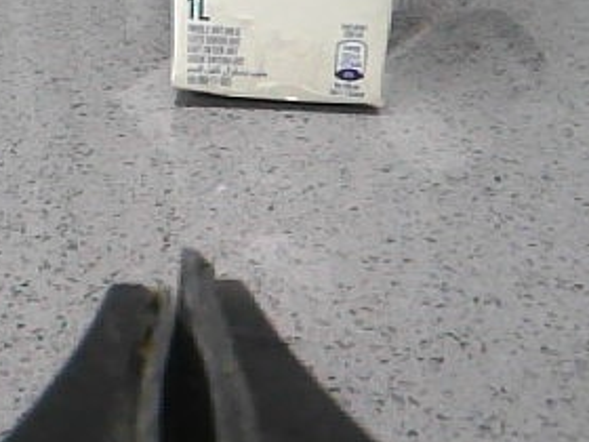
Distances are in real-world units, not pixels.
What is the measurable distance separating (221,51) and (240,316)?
249mm

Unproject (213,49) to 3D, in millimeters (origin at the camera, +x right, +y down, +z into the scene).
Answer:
(-27, -58, 346)

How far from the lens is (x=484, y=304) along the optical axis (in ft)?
0.874

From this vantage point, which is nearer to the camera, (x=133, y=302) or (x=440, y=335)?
(x=133, y=302)

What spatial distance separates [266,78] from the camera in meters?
0.352

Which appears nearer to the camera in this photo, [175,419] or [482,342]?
[175,419]

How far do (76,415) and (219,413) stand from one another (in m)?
0.012

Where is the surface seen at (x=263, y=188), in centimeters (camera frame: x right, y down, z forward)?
(-0.9, -1.0, 31.2)

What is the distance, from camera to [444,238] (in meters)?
0.292

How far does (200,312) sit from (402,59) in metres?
0.310

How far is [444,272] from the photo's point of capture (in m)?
0.277

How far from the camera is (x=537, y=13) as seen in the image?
1.496 feet

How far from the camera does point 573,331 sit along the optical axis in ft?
0.849

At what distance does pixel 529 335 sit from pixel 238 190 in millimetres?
96

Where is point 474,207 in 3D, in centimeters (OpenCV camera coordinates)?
(5.1, -0.4, 30.7)

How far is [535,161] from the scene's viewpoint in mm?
335

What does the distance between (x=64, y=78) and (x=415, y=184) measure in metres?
0.142

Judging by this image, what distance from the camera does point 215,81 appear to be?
1.156 ft

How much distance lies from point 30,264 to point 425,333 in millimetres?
102

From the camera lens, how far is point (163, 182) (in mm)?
313
